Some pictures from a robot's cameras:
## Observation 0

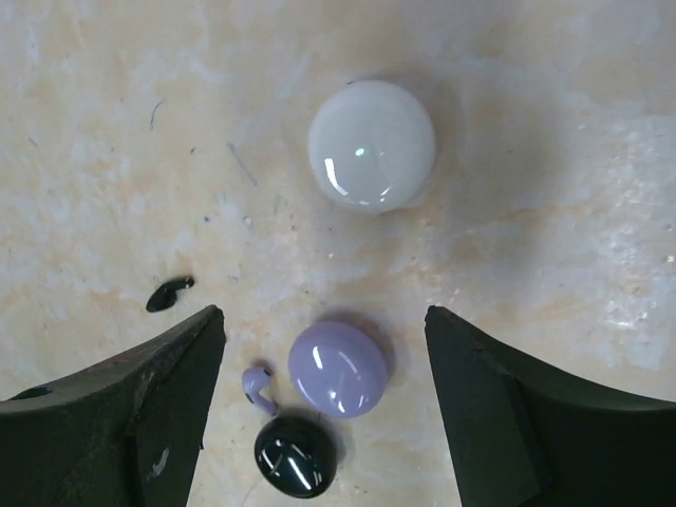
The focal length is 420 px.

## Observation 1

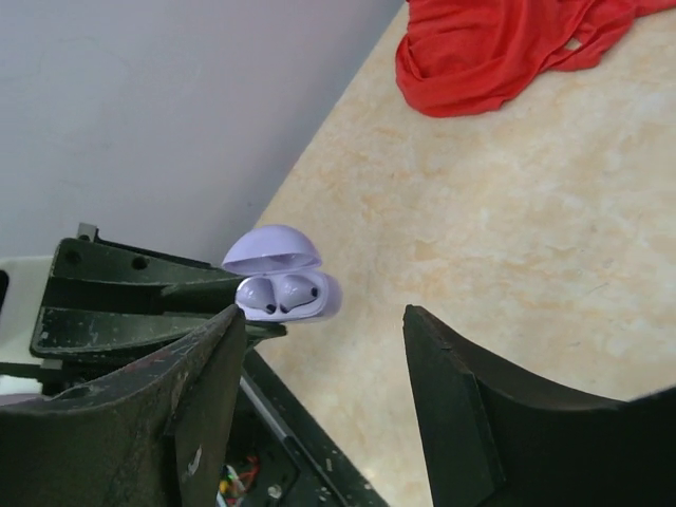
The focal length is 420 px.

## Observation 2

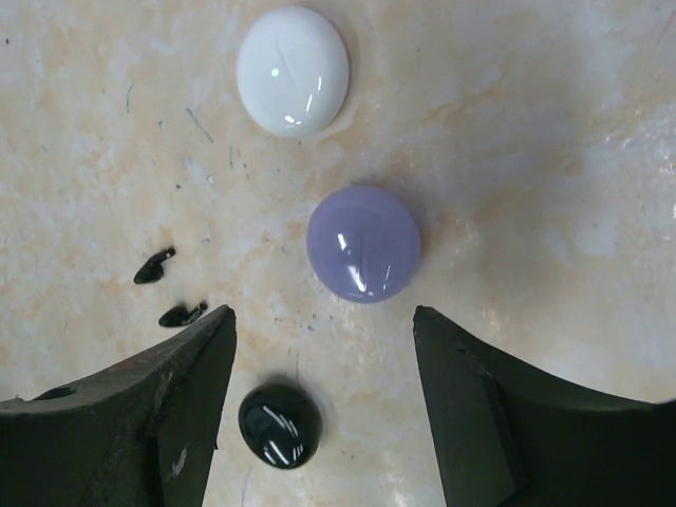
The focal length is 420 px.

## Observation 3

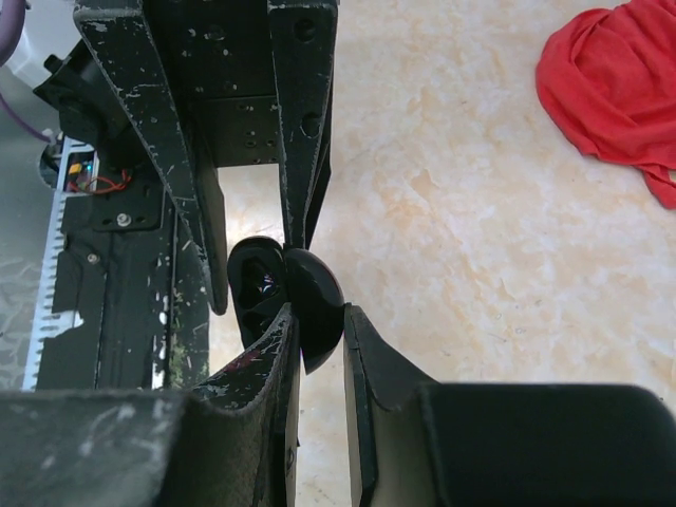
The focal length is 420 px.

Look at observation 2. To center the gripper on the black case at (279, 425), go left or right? left
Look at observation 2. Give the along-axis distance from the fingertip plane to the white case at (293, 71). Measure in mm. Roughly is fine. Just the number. 77
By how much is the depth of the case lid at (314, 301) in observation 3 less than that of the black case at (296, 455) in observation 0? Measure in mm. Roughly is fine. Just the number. 81
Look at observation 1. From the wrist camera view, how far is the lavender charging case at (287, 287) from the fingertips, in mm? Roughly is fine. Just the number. 32
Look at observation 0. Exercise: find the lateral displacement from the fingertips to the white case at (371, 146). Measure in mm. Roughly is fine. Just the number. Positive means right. 16
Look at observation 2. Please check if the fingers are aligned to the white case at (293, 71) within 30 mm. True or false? False.
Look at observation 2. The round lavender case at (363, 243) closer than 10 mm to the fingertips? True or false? False.
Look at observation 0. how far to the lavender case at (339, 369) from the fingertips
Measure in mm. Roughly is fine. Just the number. 52
